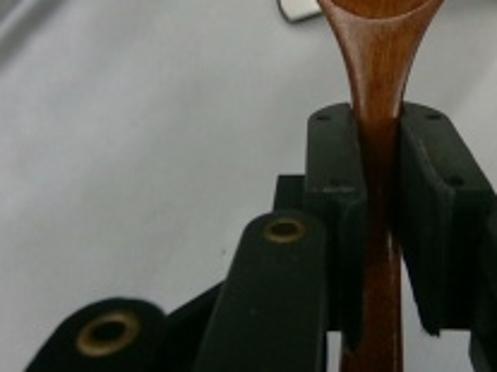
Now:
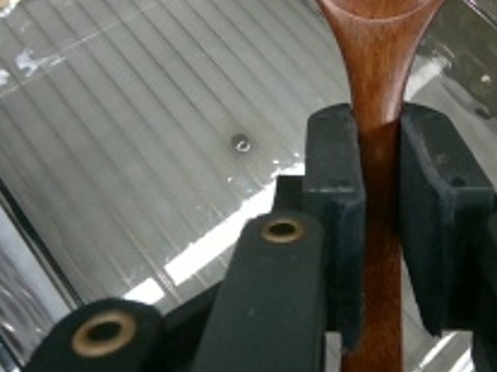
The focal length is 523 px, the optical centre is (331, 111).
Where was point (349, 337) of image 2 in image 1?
on the gripper
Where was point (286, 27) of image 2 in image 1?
out of view
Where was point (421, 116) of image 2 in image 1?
on the gripper
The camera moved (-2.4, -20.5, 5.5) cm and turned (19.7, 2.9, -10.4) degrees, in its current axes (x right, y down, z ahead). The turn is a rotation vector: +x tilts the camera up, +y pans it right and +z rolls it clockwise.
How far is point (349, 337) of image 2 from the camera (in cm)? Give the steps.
Match in image 1: it moves with the camera, so can't triangulate
Depth ≈ 7.7 cm
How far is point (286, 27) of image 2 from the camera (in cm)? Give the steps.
Match in image 1: out of view, so can't triangulate
Depth ≈ 25.8 cm
